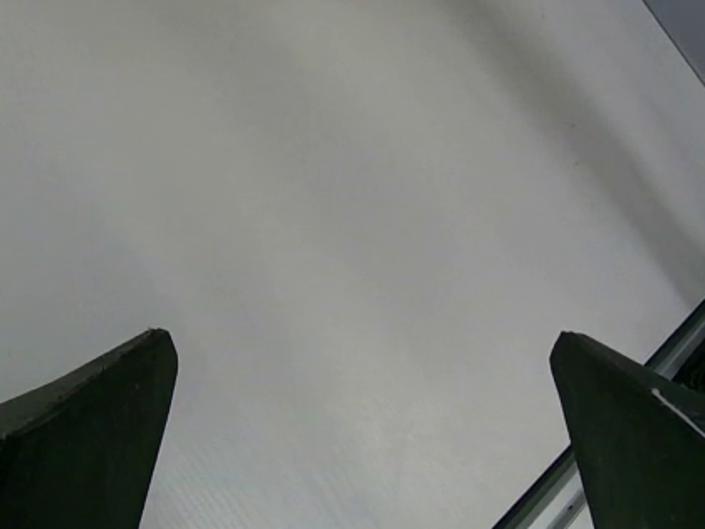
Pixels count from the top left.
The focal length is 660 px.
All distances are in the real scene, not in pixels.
Measure the spot at pixel 630,336 to the spot at pixel 37,240, straight line.
Answer: about 0.406 metres
Measure the spot at pixel 214,439 to the spot at pixel 49,79, straight line.
Answer: about 0.215 metres
Measure the spot at pixel 128,220 to the spot at pixel 304,496, straight line.
Answer: about 0.171 metres
